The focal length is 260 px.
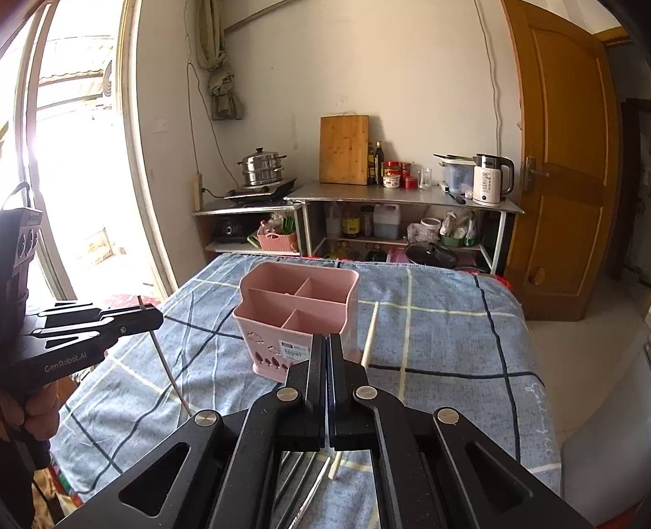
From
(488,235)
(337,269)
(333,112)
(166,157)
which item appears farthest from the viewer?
(333,112)

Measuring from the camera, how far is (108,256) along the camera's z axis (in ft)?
9.848

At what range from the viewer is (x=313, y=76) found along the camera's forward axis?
1365 millimetres

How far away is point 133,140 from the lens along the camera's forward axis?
101.5 cm

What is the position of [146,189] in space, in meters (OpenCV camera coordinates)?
(-0.983, -0.428, 1.145)

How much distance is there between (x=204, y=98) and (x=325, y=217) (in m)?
1.185

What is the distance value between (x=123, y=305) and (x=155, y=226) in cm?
113.1

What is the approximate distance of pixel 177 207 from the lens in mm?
1352

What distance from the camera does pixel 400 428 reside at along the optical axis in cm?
6.1

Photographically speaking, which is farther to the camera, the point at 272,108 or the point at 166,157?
the point at 272,108

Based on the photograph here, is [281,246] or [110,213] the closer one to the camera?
[281,246]

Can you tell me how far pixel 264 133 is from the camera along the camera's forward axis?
162.2 centimetres

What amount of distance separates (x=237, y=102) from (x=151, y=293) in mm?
1668

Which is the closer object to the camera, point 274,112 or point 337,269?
point 337,269

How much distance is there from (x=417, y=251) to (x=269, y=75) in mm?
1508

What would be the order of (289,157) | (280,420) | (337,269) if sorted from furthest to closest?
1. (289,157)
2. (337,269)
3. (280,420)

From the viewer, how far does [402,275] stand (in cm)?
56.4

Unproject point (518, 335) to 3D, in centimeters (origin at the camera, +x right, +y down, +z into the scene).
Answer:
(34.2, 12.0, 35.3)

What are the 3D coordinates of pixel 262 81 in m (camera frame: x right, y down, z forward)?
(-0.427, -1.274, 1.439)

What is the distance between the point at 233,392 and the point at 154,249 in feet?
4.457

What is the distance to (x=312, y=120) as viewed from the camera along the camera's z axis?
1513 millimetres

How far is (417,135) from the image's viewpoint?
1.371m

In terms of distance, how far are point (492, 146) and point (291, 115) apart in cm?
130.9
